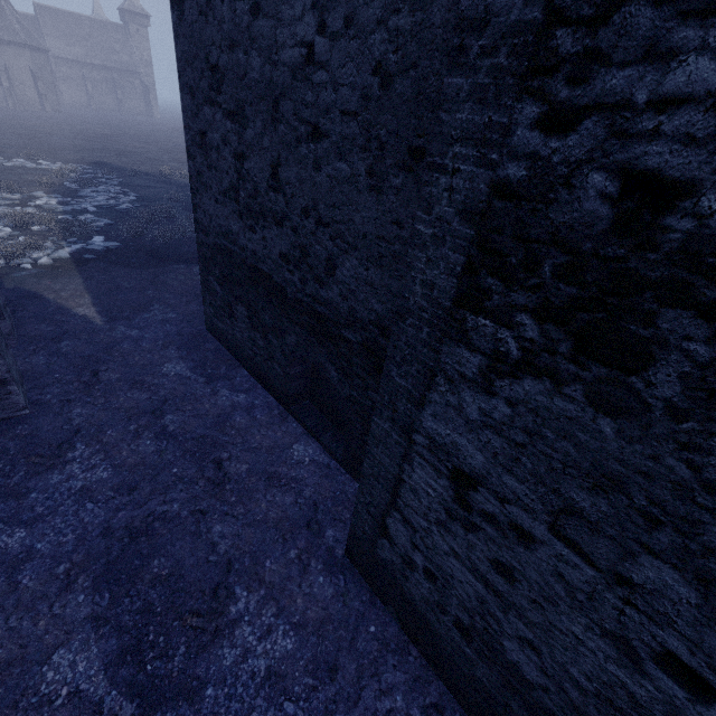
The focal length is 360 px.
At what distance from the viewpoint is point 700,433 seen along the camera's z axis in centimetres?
149

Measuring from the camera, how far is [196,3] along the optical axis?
189 inches

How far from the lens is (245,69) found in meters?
4.36

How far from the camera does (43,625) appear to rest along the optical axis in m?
3.50

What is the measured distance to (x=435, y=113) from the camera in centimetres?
273

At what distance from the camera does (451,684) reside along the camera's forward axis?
135 inches

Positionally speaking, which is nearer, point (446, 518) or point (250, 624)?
point (446, 518)

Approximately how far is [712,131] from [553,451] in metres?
1.53

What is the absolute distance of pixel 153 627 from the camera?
11.8ft

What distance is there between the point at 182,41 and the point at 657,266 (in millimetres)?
7026

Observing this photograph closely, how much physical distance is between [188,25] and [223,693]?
320 inches

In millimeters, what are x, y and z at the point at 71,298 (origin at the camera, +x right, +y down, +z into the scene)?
(-7020, -1464, 8758)

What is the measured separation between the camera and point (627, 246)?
1512 mm

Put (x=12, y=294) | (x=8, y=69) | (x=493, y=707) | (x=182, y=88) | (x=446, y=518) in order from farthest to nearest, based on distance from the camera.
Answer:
(x=8, y=69) > (x=12, y=294) > (x=182, y=88) > (x=493, y=707) > (x=446, y=518)

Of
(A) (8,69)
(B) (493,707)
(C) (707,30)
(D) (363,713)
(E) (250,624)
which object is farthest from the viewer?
(A) (8,69)

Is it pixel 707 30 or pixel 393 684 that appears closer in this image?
pixel 707 30

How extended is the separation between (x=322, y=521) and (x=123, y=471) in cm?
288

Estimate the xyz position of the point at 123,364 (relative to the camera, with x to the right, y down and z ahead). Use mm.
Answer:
(-4550, 119, 6949)

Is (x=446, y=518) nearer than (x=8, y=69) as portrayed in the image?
Yes

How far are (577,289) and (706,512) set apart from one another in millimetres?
1112

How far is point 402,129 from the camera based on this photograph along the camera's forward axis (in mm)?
2982

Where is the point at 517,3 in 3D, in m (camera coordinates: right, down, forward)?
(0.70, -1.56, 1.57)

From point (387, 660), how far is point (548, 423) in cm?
326
